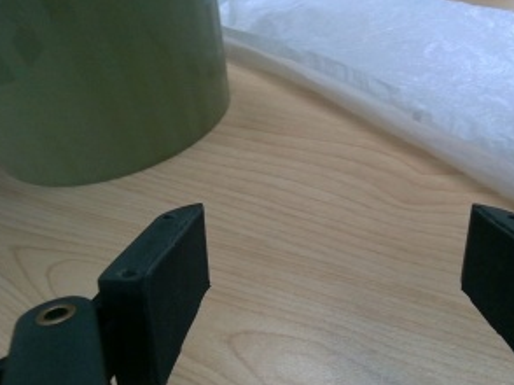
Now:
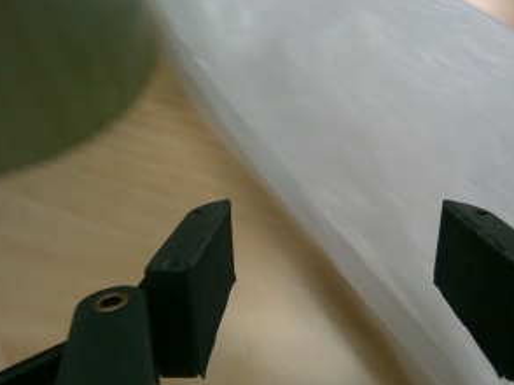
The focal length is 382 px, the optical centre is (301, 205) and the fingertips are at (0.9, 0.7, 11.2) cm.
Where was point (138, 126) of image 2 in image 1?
[219, 143]
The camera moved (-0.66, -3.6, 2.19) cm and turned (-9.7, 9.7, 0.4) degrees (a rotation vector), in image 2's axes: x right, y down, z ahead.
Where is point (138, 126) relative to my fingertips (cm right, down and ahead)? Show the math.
In image 1: (219, 143)
Lens distortion: small
With the camera's turn undone = (219, 143) rotated by (9.7, -9.7, -0.4) degrees = (142, 69)
Parallax in y = 69 - 126 = -57 px
Pixels from centre = 69 - 205 = -136 px
Depth = (focal length × move down - pixels from centre × move ahead) / parallax = (382 × (-3.6) - (-136) × 2.19) / (-57) = (-1375.2 - (-297.84)) / (-57) = -1077.36 / (-57) = 18.9 cm
Right of the camera = (x - centre x) × depth / focal length = (138 - 301) × 18.9 / 382 = -8.1 cm
Down from the camera = (y - centre y) × depth / focal length = (126 - 205) × 18.9 / 382 = -3.9 cm
Offset = (right, down, depth) - fingertips = (-8.1, -3.9, 18.9) - (0.9, 0.7, 11.2) = (-9.0, -4.6, 7.7) cm
If I closed now, would that point be between the fingertips? no
